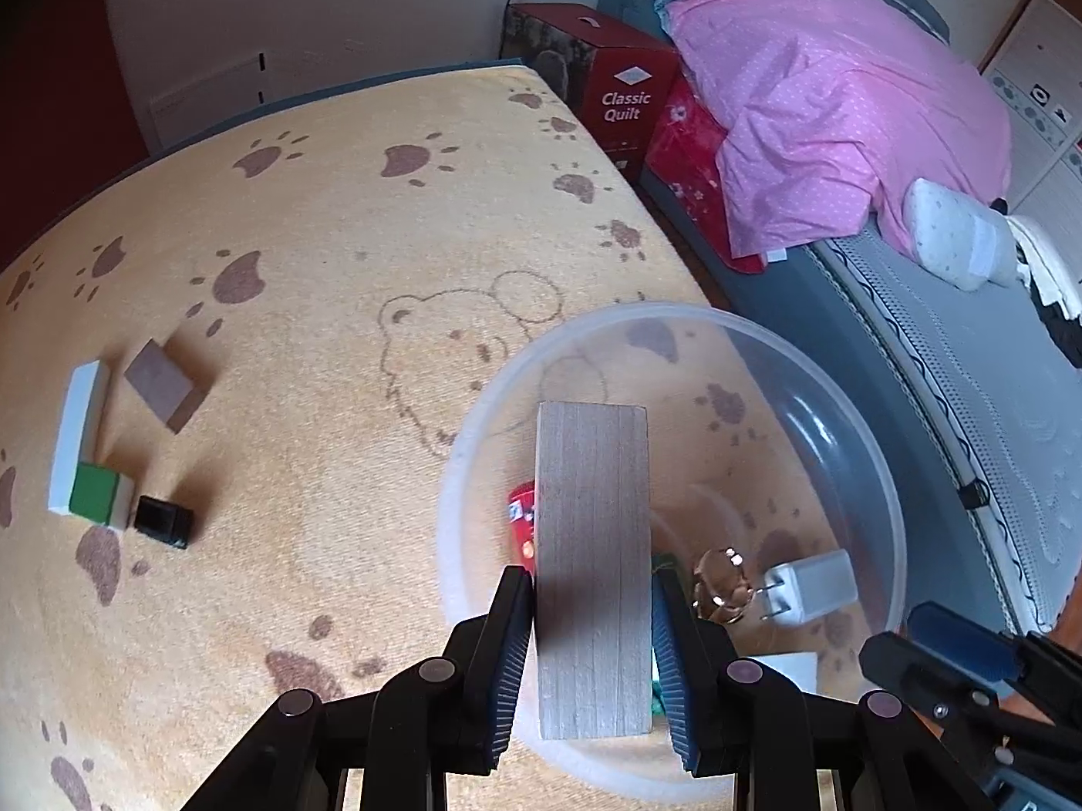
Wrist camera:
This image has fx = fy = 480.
Question: width of the long pale wooden block located at (592,465) (inches)? Tell me briefly.
Answer: Just about 1.1 inches.

Question: Which is the more distant of the red box located at (605,68) and the long pale wooden block located at (592,465)? Tell me briefly.
Answer: The red box sits farther back.

Question: Where along the depth axis is the paw-print cloth located at (344,263), counting from the camera (inches)? Tell me briefly.
Answer: Close to 9.2 inches.

